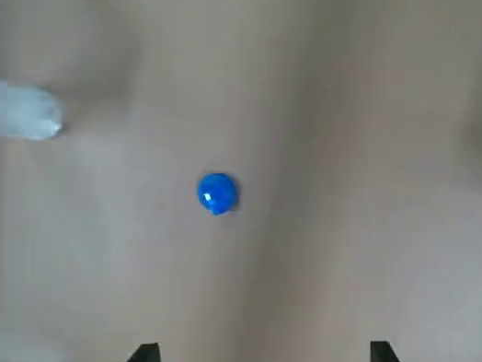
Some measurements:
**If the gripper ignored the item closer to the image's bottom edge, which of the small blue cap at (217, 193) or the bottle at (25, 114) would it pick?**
The bottle.

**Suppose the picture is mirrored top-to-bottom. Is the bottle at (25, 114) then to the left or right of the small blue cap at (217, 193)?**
Left.

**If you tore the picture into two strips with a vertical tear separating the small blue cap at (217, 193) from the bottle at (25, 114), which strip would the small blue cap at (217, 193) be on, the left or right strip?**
Right.

